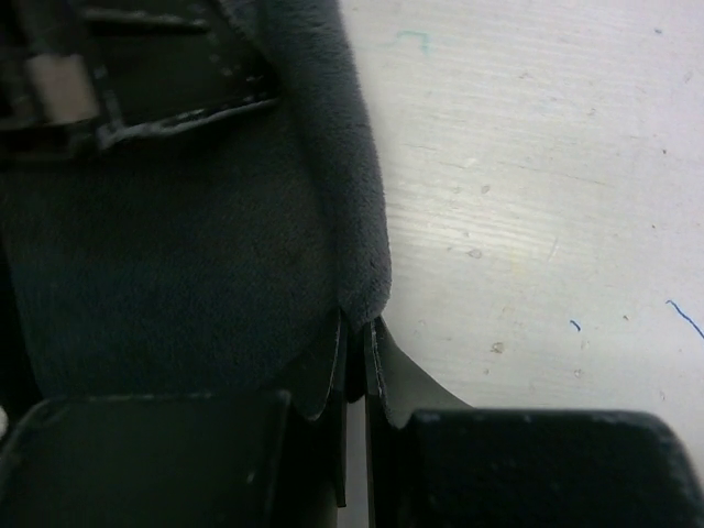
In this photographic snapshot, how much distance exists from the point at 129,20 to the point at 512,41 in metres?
0.137

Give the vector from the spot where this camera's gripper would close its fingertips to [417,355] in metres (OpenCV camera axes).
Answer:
(0.022, 0.013, 0.011)

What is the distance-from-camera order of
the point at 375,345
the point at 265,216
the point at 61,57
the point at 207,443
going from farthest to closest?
the point at 265,216 > the point at 375,345 > the point at 61,57 > the point at 207,443

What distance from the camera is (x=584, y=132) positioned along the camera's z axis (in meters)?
0.166

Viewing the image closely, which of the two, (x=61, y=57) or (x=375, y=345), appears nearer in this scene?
(x=61, y=57)

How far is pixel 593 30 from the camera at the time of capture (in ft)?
0.553

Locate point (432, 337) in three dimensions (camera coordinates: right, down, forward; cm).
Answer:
(2.7, 2.5, 16.1)

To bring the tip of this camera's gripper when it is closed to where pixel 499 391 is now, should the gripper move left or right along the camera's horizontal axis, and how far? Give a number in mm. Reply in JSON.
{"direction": "right", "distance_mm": 53}

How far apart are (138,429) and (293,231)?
12.2 centimetres

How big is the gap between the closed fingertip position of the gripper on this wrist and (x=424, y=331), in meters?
0.028

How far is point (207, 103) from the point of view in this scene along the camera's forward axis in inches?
4.57

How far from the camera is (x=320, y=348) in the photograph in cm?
10.7

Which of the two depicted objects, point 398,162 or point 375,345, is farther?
point 398,162

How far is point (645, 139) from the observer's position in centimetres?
16.7

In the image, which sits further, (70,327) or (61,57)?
(70,327)

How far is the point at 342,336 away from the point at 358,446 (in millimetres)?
60

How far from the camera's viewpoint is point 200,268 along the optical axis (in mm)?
154

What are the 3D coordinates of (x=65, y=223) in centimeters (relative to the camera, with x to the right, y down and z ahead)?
(-10.5, -1.7, 15.3)

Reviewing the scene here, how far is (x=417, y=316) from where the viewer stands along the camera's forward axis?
161mm

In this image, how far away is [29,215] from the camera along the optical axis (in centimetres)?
15.1

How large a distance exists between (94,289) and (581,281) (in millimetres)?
180

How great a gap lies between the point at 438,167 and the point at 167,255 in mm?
104

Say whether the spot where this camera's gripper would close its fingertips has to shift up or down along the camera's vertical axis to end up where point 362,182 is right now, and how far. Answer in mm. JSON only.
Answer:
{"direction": "up", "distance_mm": 47}

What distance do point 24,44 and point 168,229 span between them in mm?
87

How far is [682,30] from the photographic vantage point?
0.169 metres

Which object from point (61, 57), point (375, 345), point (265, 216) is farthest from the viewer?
point (265, 216)

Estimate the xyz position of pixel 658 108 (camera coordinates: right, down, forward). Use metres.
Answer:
(0.117, -0.064, 0.168)
